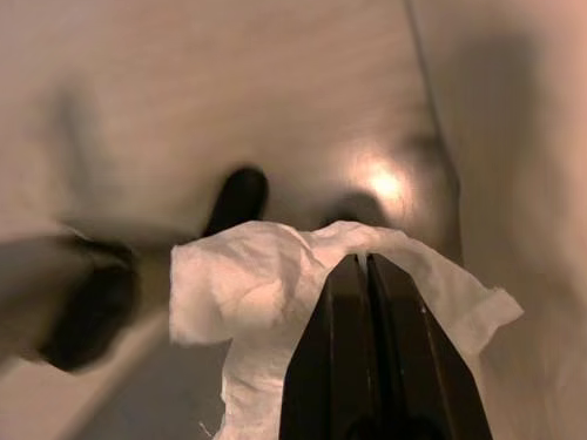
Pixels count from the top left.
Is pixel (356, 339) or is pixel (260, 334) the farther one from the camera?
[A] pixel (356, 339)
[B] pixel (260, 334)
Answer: B
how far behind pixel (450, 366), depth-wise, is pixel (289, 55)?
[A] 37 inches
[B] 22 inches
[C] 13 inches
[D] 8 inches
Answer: B
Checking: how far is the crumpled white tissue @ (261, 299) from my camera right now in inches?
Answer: 5 inches
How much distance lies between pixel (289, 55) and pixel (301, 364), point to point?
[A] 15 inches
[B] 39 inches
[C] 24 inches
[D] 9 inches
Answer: C
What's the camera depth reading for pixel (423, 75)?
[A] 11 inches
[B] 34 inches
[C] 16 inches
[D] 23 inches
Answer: D
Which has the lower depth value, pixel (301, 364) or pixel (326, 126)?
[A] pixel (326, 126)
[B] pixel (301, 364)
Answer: B
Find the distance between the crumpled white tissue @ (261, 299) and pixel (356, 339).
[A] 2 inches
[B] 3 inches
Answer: A
